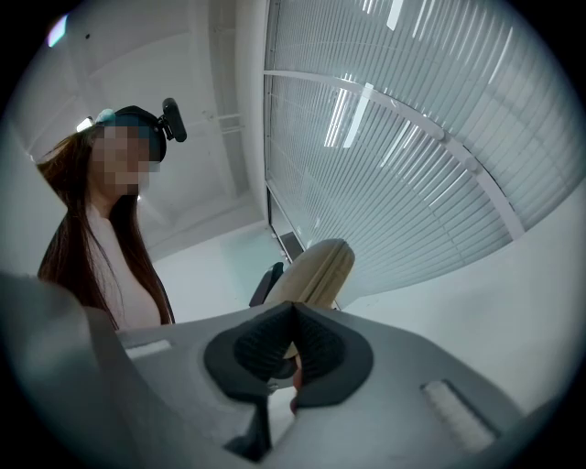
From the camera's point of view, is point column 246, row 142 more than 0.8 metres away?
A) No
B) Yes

B)

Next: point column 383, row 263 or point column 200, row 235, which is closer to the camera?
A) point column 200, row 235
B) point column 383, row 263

B)

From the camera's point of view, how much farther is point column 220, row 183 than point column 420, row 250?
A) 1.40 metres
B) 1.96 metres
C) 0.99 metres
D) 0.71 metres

B)

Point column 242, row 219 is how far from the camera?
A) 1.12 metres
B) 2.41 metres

B)

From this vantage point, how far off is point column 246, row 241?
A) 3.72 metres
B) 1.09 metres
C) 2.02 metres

C)

